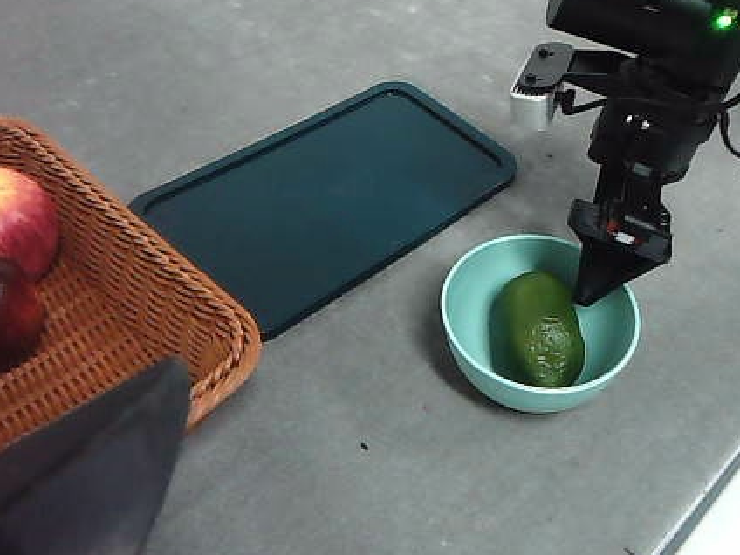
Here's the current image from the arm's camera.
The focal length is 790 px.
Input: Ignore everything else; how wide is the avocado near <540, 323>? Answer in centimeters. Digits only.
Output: 4.7
